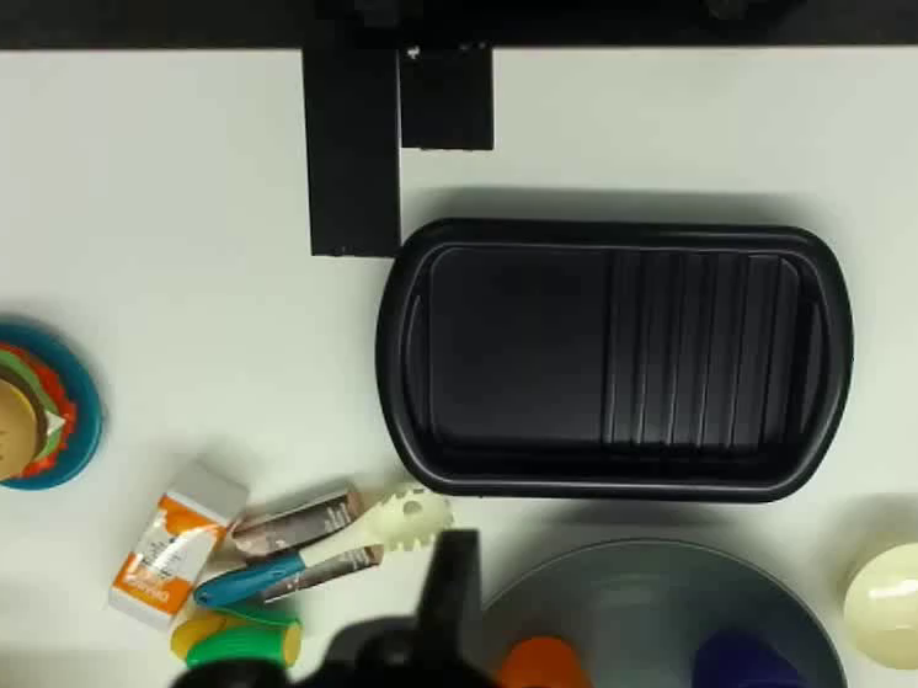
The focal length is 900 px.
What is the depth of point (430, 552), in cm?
55.6
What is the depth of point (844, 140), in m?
0.483
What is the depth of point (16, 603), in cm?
56.6
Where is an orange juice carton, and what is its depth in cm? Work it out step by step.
Pixel: (199, 506)
Opposite edges: (132, 615), (218, 476)
Apparent size = sqrt((218 - 132)^2 + (615 - 476)^2) = 163 px
Physical size ≈ 9.1 cm
Depth = focal length * physical size / apparent size = 900 * 9.1 / 163 = 50.2 cm
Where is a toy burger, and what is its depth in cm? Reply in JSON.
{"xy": [3, 410], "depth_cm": 46.5}
